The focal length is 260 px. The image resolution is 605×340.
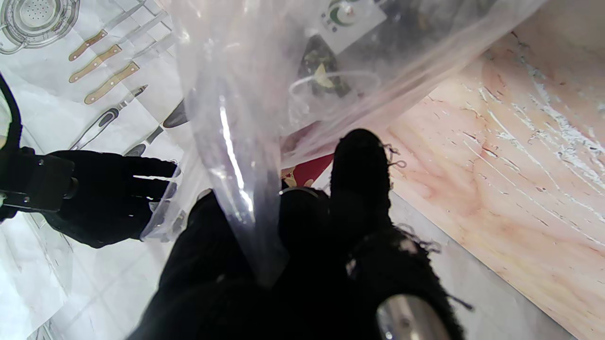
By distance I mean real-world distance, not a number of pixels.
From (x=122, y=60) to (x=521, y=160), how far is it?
0.817 m

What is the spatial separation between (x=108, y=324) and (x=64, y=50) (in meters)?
0.684

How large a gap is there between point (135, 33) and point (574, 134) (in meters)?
0.867

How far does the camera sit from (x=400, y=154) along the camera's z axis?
1.156ft

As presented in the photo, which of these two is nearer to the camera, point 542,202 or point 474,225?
point 542,202

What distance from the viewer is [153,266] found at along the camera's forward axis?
0.501 m

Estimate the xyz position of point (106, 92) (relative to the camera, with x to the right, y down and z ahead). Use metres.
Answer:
(-0.473, -0.203, 0.619)

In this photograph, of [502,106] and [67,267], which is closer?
[502,106]

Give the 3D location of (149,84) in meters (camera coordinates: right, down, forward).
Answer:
(-0.368, -0.222, 0.620)

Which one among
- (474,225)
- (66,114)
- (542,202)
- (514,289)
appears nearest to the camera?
(542,202)

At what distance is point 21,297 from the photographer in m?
0.501

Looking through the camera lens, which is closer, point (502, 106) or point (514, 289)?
point (502, 106)

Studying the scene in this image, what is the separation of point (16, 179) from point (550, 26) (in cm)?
32.2

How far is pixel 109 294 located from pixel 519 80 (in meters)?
0.669

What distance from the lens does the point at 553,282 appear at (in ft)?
1.055

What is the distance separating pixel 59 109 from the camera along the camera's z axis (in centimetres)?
61.3

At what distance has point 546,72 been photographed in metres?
0.134

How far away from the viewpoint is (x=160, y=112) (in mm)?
594

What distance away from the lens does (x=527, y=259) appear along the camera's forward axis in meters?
0.326

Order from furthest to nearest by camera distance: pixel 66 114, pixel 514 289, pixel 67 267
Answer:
pixel 66 114
pixel 67 267
pixel 514 289

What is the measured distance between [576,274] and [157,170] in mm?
480

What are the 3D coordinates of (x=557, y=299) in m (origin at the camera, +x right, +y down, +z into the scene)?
(0.358, 0.172, 0.354)

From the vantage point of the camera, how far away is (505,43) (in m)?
0.138
